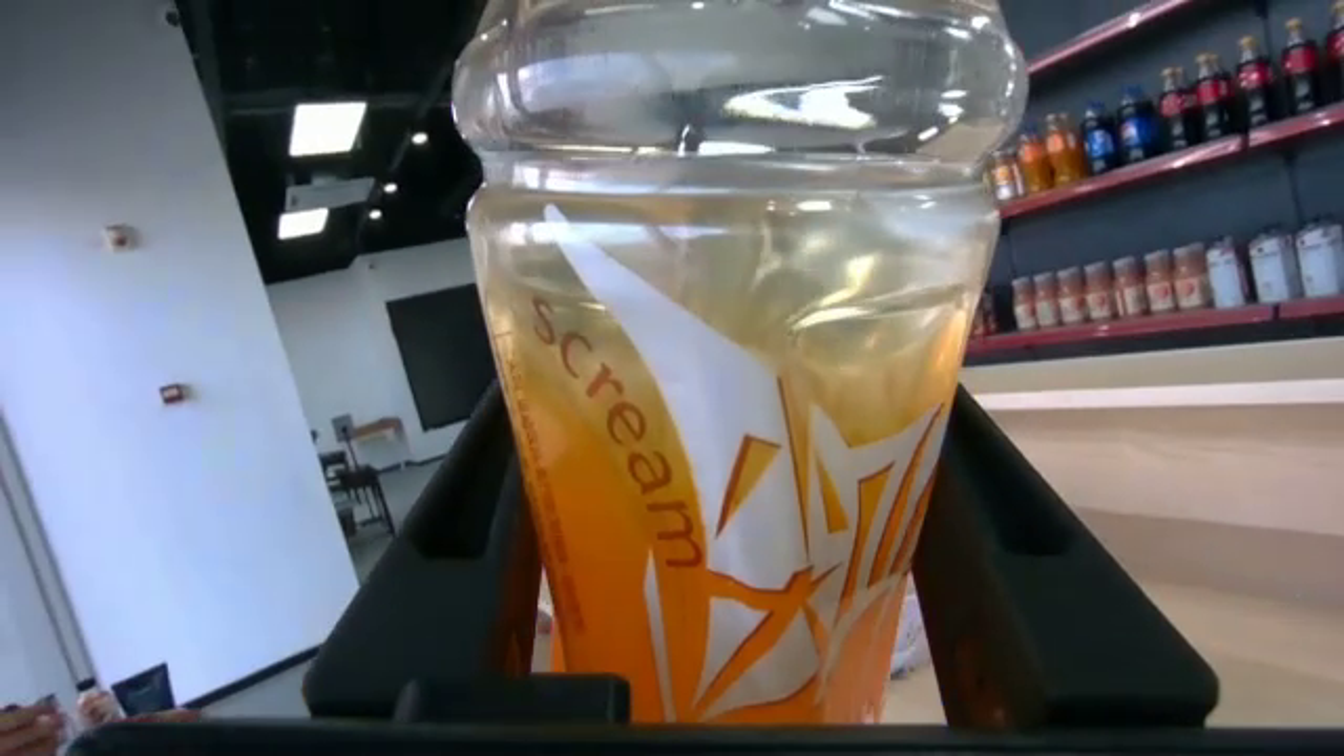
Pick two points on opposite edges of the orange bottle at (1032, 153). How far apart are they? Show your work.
True size ≈ 19.8 cm
Edge pixels: (1027, 129), (1040, 190)
Apparent size = √((1040 - 1027)² + (190 - 129)²) = 62 px
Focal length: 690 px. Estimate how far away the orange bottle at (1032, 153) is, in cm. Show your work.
Depth = focal length · true size / apparent size = 690 · 19.8 / 62 = 220.4 cm
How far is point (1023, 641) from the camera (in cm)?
7.0
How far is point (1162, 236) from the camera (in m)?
2.032
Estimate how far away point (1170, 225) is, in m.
2.008
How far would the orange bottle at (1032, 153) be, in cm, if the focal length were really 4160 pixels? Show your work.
Depth = focal length · true size / apparent size = 4160 · 19.8 / 62 = 1328.5 cm
